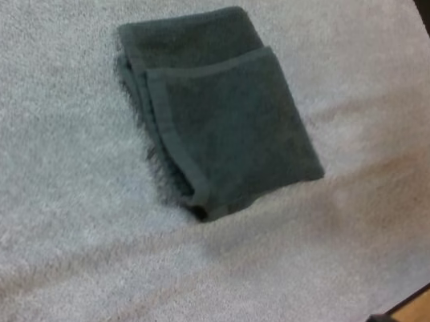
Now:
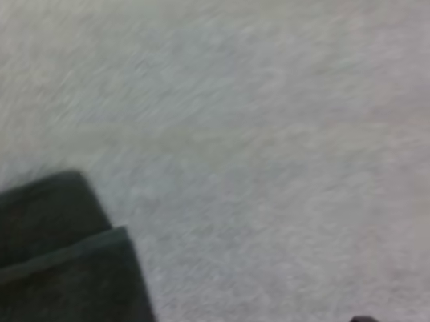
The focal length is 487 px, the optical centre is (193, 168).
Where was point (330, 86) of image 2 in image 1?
out of view
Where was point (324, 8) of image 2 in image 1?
out of view
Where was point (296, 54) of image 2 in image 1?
out of view
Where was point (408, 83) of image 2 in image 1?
out of view
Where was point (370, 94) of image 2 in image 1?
out of view
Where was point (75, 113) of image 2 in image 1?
out of view
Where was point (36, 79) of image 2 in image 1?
out of view
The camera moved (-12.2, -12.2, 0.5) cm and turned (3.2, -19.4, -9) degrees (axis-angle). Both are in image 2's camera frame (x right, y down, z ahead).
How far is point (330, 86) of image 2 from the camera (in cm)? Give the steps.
In image 1: out of view, so can't triangulate
Depth ≈ 34.3 cm
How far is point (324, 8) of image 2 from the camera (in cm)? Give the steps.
In image 1: out of view, so can't triangulate
Depth ≈ 35.5 cm
